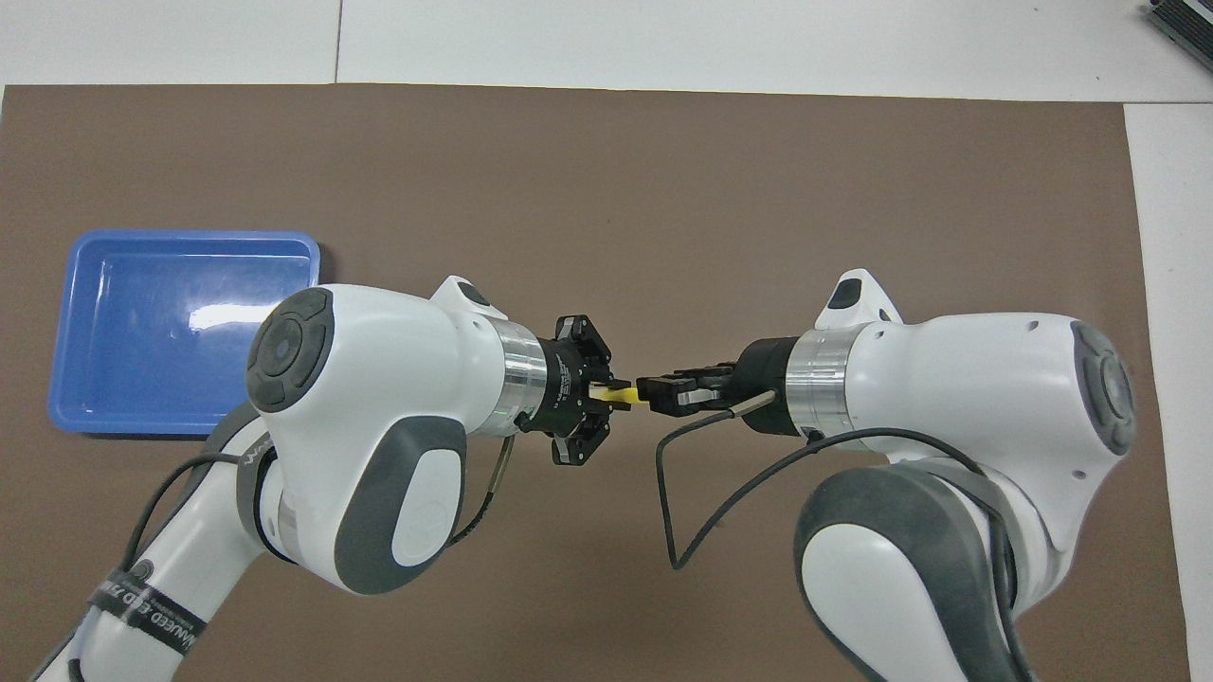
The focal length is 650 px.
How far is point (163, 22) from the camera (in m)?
0.94
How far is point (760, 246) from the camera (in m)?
0.90
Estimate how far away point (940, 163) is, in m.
0.93
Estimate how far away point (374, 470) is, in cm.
35.9
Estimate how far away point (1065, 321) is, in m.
0.35
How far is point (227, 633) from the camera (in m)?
0.82
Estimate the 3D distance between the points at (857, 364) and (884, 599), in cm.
15.2
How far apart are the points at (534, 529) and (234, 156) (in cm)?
66.9
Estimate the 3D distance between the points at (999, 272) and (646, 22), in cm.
61.4
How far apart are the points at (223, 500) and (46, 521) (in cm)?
64.8
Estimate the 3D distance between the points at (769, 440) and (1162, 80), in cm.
78.2
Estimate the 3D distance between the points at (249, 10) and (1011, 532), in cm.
111.2
